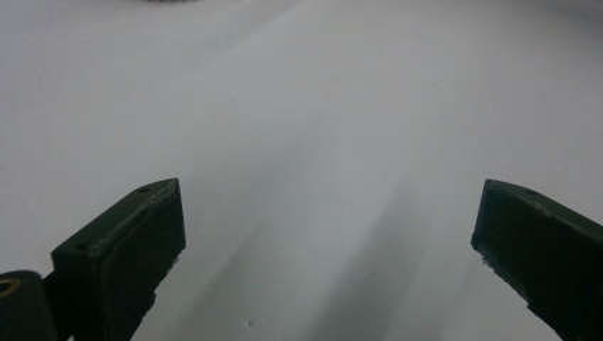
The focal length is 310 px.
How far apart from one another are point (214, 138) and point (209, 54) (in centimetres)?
6.4

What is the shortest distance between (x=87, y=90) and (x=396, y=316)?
0.603 feet

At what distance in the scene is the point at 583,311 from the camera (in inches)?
2.39

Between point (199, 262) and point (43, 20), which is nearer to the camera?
point (199, 262)

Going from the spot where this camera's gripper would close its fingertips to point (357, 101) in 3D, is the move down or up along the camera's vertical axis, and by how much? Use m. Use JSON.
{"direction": "up", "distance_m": 0.046}

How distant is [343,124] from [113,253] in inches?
5.01

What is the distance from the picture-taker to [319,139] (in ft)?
0.519

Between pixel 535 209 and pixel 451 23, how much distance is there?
0.209 meters

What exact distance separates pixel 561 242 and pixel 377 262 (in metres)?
0.071

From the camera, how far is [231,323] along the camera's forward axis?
0.360 feet

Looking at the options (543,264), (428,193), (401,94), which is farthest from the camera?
(401,94)

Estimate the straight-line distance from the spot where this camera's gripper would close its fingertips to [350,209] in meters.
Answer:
0.031

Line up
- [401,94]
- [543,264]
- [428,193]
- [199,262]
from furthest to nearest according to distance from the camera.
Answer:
1. [401,94]
2. [428,193]
3. [199,262]
4. [543,264]

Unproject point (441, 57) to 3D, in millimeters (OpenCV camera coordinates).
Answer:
(95, -75, 205)

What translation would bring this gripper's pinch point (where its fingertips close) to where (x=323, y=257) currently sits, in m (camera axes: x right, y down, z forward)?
(-0.001, 0.029, 0.013)

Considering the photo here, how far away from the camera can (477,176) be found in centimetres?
15.5

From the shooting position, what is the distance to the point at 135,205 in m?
0.074

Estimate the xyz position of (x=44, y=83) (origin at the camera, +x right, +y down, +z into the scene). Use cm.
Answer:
(-13.5, -4.6, 16.1)

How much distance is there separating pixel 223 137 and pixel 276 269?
0.070m

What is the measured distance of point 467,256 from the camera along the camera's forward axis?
131mm

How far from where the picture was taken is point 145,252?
7.3cm

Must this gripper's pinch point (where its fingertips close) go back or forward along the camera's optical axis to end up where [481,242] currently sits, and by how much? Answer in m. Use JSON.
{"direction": "back", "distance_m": 0.028}

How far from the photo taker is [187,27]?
196 millimetres

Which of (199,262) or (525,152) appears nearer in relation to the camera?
(199,262)

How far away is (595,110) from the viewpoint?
19.1cm

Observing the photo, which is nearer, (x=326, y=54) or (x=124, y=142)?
(x=124, y=142)

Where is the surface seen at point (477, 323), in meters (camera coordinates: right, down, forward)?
(0.068, 0.059, 0.117)
